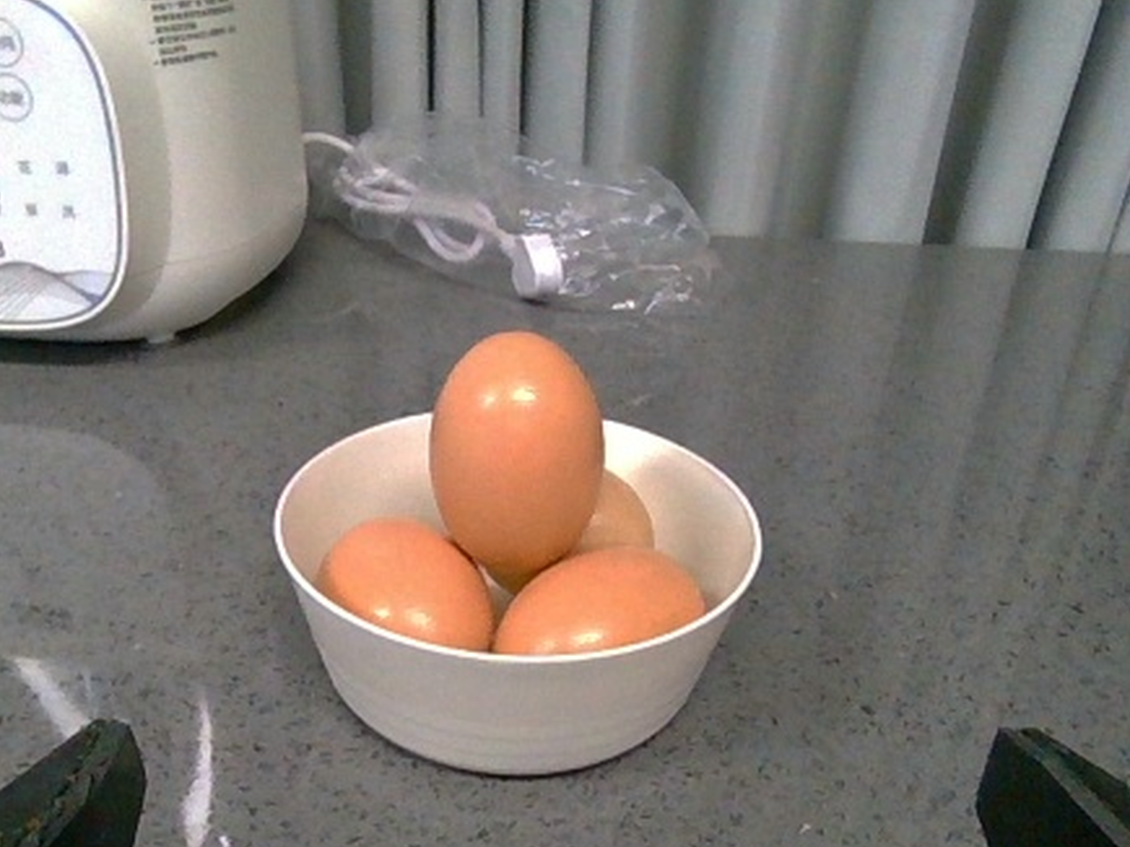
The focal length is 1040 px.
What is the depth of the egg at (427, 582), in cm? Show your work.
Actual span ≈ 4.1 cm
Opposite edges: (331, 551), (491, 604)
Span in pixels = √((491 − 331)² + (604 − 551)²) = 169 px
Depth = focal length × actual span / span in pixels = 1040 × 4.1 / 169 = 25.2 cm
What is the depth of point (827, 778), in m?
0.241
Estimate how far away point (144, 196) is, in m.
0.401
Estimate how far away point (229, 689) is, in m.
0.266
